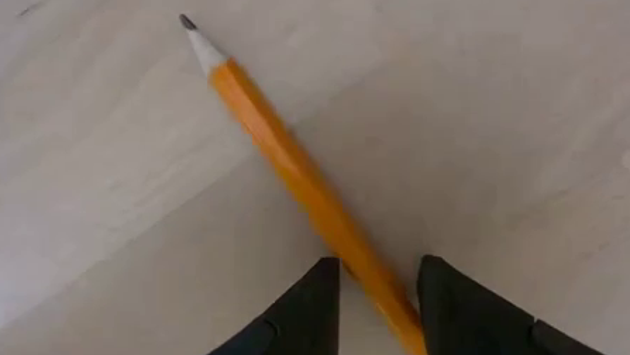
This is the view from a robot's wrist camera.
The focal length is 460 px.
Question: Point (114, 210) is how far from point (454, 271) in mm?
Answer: 76 millimeters.

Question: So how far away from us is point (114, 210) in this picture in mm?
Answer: 104 millimeters.

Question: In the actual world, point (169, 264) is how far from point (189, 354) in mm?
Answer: 23 millimeters.

